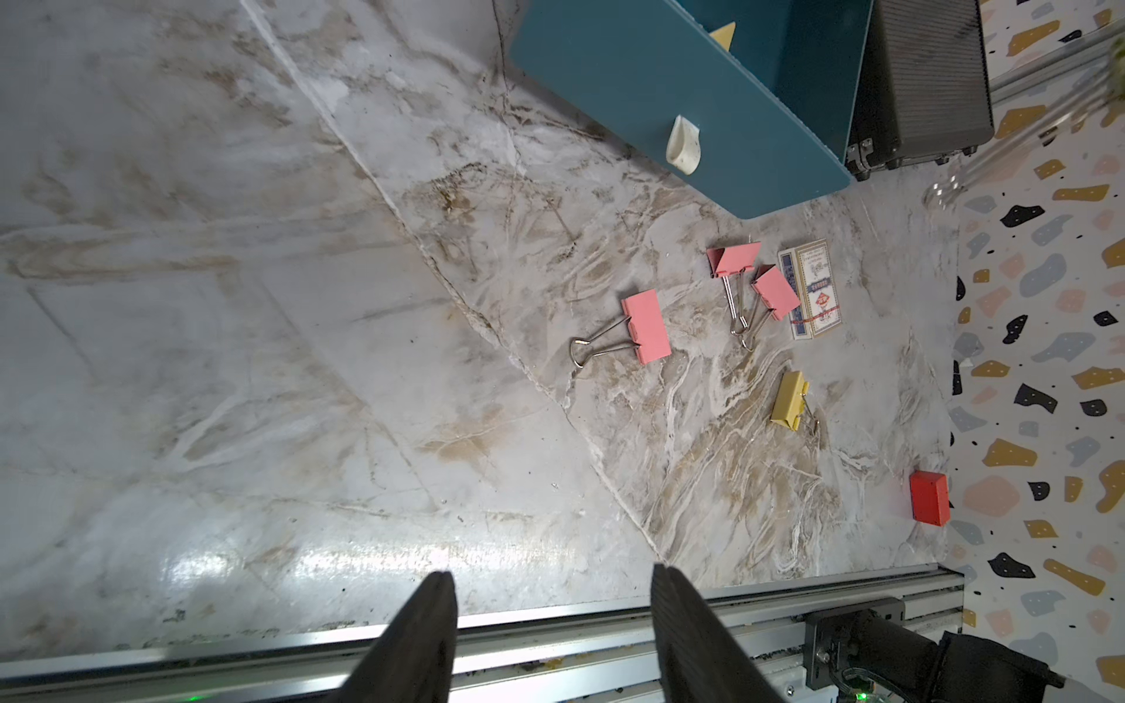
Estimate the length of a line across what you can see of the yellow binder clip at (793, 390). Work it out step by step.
True span ~ 5.2 cm
Edge pixels: (783, 424), (800, 371)
Apparent span = sqrt((800 - 783)**2 + (424 - 371)**2) = 56 px
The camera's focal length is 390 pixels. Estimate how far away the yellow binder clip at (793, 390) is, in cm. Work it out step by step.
Depth = focal length * true span / apparent span = 390 * 5.2 / 56 = 36.2 cm
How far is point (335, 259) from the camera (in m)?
0.22
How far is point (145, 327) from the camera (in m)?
0.18
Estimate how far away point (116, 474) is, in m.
0.18
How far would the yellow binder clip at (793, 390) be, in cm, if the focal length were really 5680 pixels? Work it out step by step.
Depth = focal length * true span / apparent span = 5680 * 5.2 / 56 = 527.4 cm
